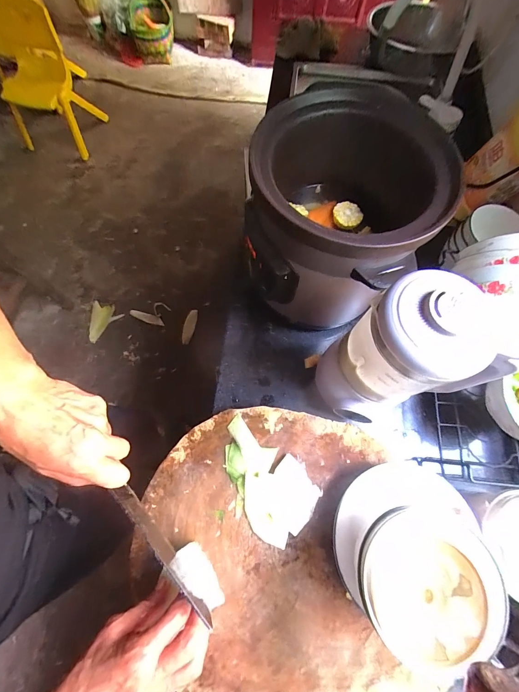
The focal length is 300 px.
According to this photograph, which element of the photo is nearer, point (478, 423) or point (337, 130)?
point (337, 130)

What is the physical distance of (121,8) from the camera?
56.11 inches

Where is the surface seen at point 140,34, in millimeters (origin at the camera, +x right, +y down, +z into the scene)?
(-633, -1652, 1565)

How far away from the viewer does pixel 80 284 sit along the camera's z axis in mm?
1382

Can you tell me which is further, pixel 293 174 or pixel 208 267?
pixel 208 267

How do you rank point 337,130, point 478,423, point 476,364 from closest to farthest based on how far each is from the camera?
1. point 476,364
2. point 337,130
3. point 478,423

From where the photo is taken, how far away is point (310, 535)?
1.289ft

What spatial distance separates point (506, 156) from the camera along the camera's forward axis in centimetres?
54.8

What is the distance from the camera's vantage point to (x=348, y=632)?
0.361 meters

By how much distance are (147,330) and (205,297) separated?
0.993 ft

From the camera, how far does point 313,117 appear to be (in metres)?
0.407

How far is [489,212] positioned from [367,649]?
2.241 ft

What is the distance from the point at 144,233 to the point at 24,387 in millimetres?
1384

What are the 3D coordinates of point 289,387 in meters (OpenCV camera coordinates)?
(0.053, 0.075, 0.535)

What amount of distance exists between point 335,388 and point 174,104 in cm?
222.8

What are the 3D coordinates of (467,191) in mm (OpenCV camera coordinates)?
(434, -322, 620)

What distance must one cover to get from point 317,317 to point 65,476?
0.419m

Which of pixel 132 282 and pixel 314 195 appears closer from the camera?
pixel 314 195

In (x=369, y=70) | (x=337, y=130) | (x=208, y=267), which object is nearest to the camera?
(x=337, y=130)

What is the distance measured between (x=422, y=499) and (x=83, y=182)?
6.306 feet

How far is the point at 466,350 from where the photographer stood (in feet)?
0.923

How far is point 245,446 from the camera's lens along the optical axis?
1.361ft

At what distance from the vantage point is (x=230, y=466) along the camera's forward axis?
41.1 cm
